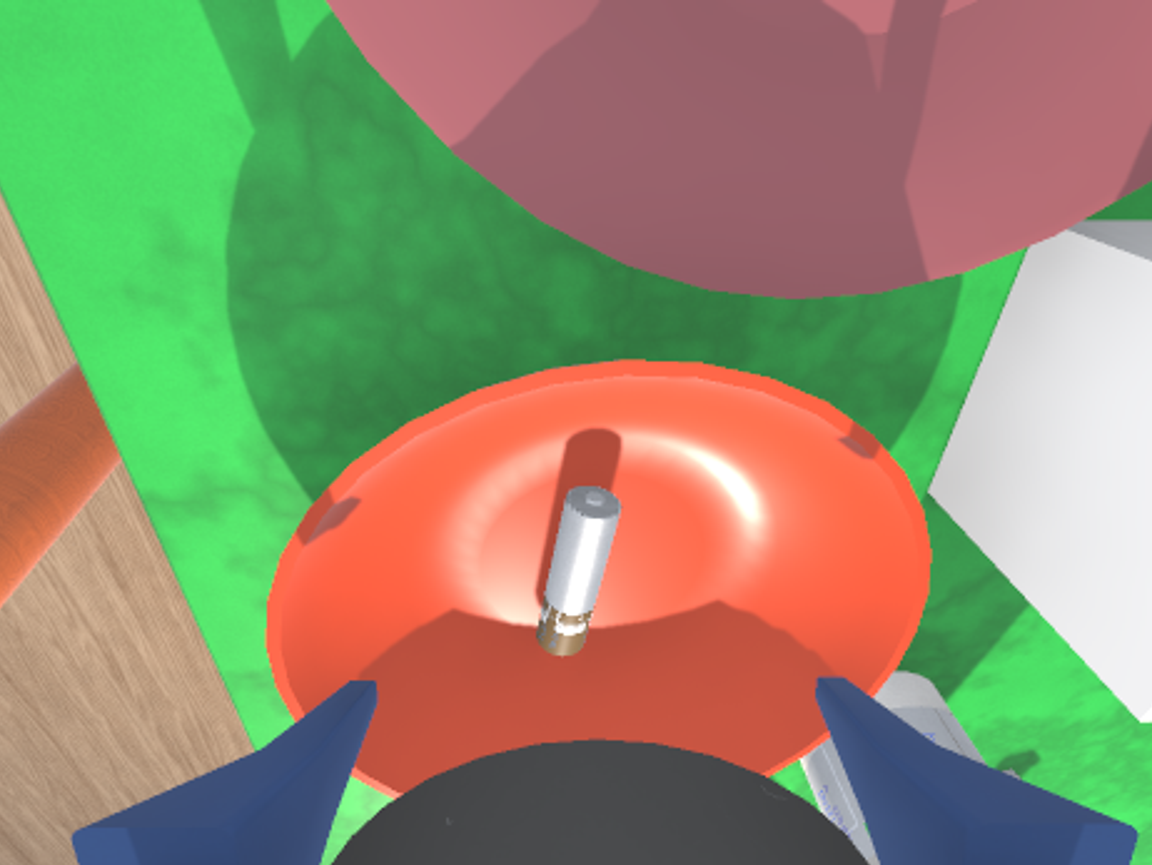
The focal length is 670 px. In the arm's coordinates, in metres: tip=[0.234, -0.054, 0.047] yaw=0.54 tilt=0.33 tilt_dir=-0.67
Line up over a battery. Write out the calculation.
Battery: at (577, 569)
Where the gripper would land: (578, 581)
Offset right in the picture: about 0.000 m
Offset up in the picture: about 0.004 m
Picture right, in the arm's axes = (cos(yaw), sin(yaw)) = (cos(0.54), sin(0.54)) = (0.858, 0.514)
Picture up, in the arm's axes = (-sin(yaw), cos(yaw)) = (-0.514, 0.858)
Move = offset right * picture right + offset up * picture up = 0.000 * (0.858, 0.514) + 0.004 * (-0.514, 0.858) = (-0.002, 0.003) m
New position = tip + move = (0.234, -0.054) + (-0.002, 0.003) = (0.232, -0.051) m
Distance to move = sqrt((-0.002)^2 + 0.003^2) = 0.004 m
Lined up before moving (within 0.02 m)? 0.004 < 0.02, so yes
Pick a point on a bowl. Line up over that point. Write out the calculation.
Bowl: at (689, 599)
Where the gripper would land: (578, 581)
Offset right in the picture: about 0.035 m
Offset up in the picture: about -0.026 m
Picture right, in the arm's axes = (cos(yaw), sin(yaw)) = (cos(0.54), sin(0.54)) = (0.858, 0.514)
Picture up, in the arm's axes = (-sin(yaw), cos(yaw)) = (-0.514, 0.858)
Move = offset right * picture right + offset up * picture up = 0.035 * (0.858, 0.514) + (-0.026) * (-0.514, 0.858) = (0.043, -0.004) m
New position = tip + move = (0.234, -0.054) + (0.043, -0.004) = (0.277, -0.058) m
Distance to move = sqrt(0.043^2 + (-0.004)^2) = 0.043 m
Lined up before moving (within 0.02 m)? 0.043 >= 0.02, so no
